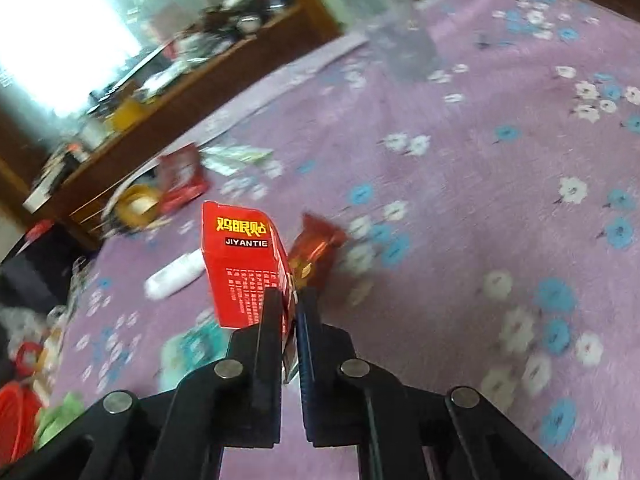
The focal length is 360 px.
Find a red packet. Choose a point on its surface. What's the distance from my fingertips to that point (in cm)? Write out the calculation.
Where the fingertips would meet: pixel (284, 303), depth: about 12.9 cm
Red packet: pixel (241, 244), depth: about 13.5 cm
Ahead = object depth - fingertip depth = 13.5 - 12.9 = 0.6 cm
Right of the fingertips: about -1.7 cm
Down from the fingertips: about -2.1 cm
Total distance = sqrt(ahead^2 + right^2 + down^2) = sqrt(0.6^2 + (-1.7)^2 + (-2.1)^2) = 2.8 cm
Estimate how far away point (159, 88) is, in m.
0.892
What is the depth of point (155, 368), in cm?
31.9
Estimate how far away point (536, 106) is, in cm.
26.0
